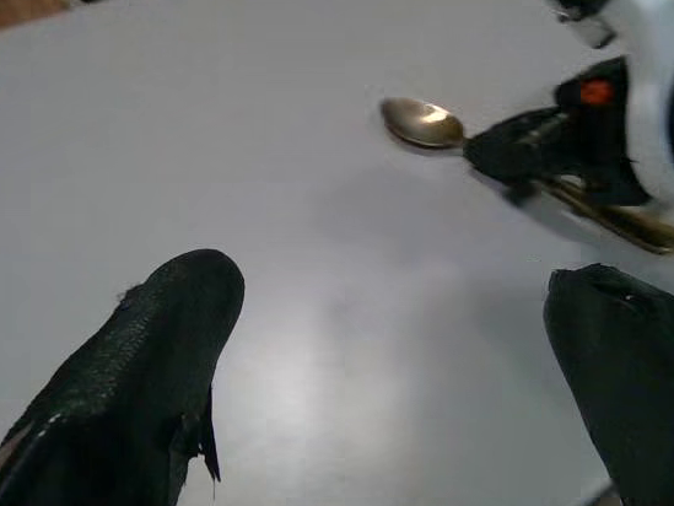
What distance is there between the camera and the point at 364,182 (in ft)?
1.07

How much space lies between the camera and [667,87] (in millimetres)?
191

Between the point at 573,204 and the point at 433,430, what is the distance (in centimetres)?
16.0

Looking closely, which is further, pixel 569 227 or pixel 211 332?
pixel 569 227

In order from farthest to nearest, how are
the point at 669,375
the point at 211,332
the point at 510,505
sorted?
the point at 510,505, the point at 211,332, the point at 669,375

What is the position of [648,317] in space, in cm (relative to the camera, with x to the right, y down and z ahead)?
(4.5, 0.9, 7.1)

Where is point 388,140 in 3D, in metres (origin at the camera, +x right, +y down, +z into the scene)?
(0.037, -0.079, 0.351)

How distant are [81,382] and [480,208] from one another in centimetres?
26.9

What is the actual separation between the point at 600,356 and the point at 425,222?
0.714 ft

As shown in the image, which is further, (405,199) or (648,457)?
(405,199)

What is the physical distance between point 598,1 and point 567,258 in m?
0.13

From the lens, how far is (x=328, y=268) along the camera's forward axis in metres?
0.28

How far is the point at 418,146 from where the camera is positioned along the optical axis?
0.34 metres

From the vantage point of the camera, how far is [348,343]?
0.25m

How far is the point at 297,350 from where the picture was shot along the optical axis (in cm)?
24.8

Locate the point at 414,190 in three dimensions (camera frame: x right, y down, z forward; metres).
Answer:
(0.049, -0.039, 0.315)

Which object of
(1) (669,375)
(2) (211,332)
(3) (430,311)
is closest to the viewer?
(1) (669,375)

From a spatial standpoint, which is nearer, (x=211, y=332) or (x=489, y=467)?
(x=211, y=332)

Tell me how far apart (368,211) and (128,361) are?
24.9cm

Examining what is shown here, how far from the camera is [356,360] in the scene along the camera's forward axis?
0.796 ft

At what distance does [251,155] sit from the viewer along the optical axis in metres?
0.35

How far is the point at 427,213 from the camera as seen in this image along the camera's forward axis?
0.30 meters

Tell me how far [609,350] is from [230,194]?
10.95 inches
